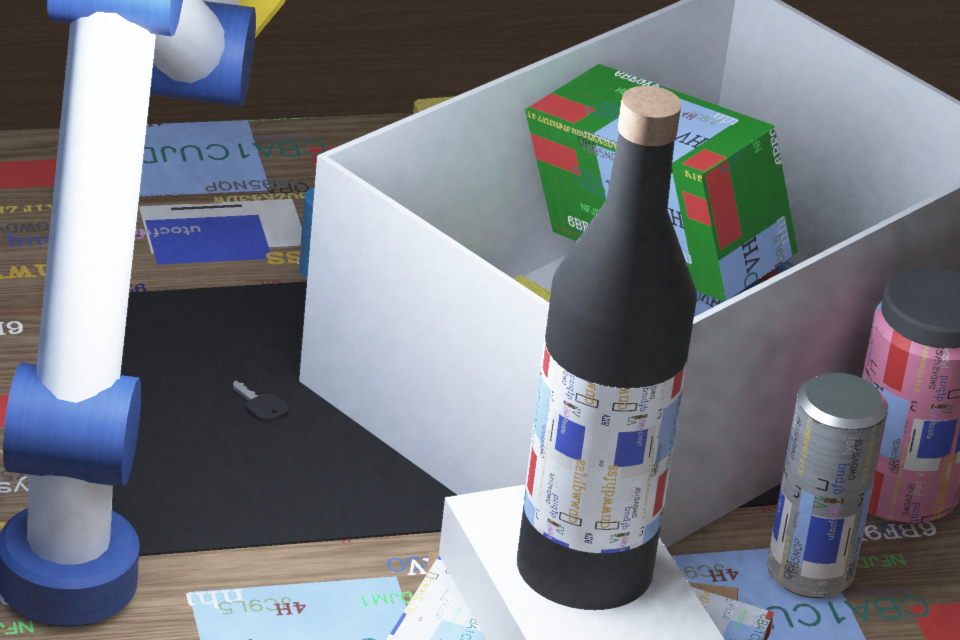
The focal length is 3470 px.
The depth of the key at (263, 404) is 2.2 metres.
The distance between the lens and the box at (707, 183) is 2.1 metres.
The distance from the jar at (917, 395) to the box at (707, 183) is 0.2 metres.
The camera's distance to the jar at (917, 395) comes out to 2.1 metres.
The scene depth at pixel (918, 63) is 4.4 metres.
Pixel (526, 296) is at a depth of 2.0 metres.
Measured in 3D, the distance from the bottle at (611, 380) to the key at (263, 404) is 0.4 metres.
